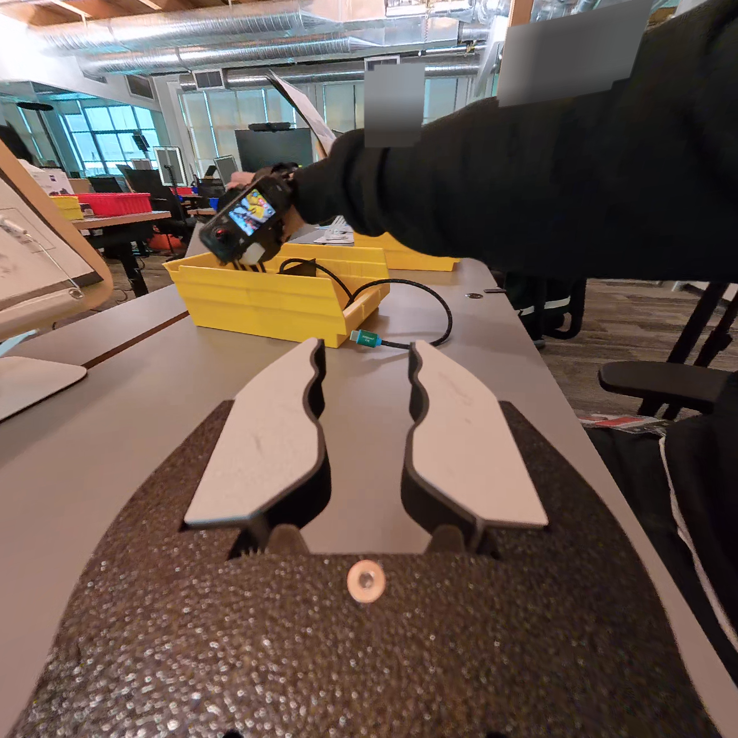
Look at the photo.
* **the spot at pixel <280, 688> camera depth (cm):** 3.9
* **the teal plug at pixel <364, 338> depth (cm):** 41.5
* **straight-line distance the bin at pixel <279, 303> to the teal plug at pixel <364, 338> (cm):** 12.7
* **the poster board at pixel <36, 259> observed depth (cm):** 32.4
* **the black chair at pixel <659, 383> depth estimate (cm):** 41.5
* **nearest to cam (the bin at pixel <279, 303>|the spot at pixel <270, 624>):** spot at pixel <270, 624>
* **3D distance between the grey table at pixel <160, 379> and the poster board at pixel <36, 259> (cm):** 16.7
